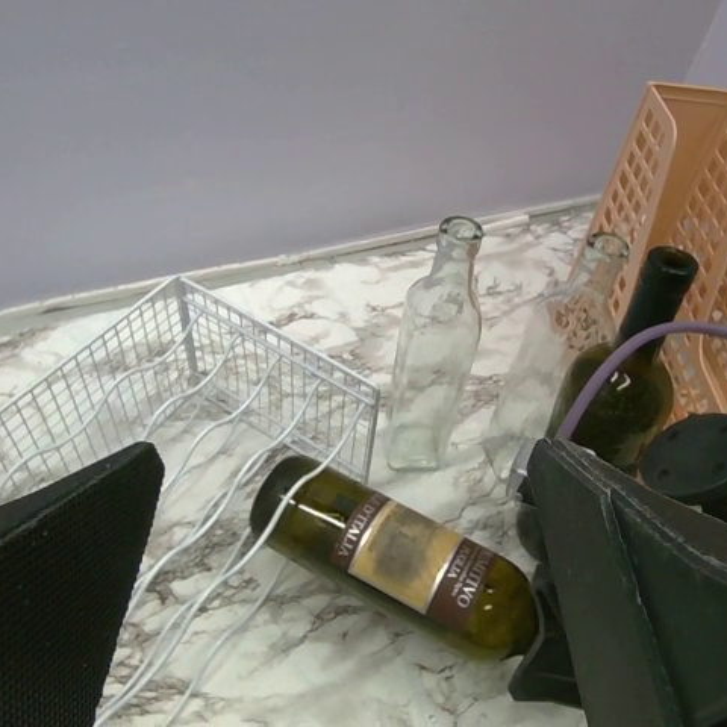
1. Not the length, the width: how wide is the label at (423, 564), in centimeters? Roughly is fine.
It's about 6 cm across.
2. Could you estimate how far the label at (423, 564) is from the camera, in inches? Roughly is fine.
Estimated at 17 in.
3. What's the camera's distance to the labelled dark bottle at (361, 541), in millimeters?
Around 443 mm.
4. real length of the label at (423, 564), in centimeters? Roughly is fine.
Roughly 10 cm at its longest.
